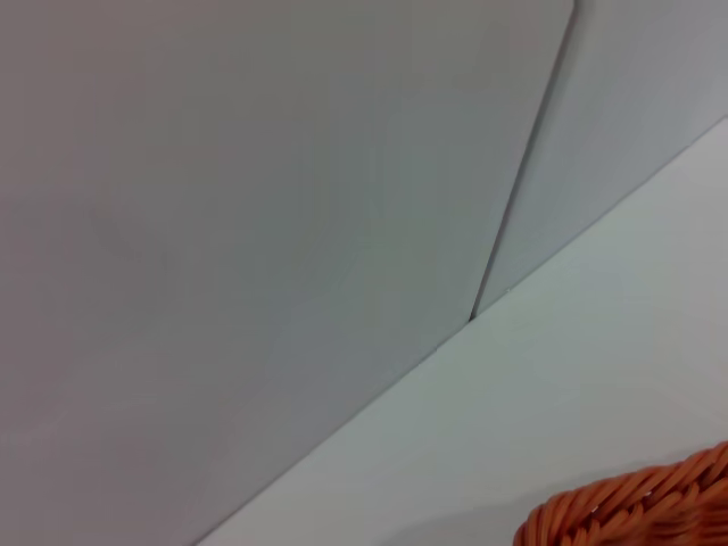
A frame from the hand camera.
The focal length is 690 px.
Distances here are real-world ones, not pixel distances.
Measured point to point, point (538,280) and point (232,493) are 20.6 cm apart.
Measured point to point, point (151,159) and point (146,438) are 9.1 cm apart.
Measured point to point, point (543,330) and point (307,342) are 16.8 cm apart.
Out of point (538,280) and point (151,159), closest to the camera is point (151,159).
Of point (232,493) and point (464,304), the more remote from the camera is point (464,304).
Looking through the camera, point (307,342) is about 23.3 cm away.
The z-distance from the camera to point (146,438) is 19.5 cm.
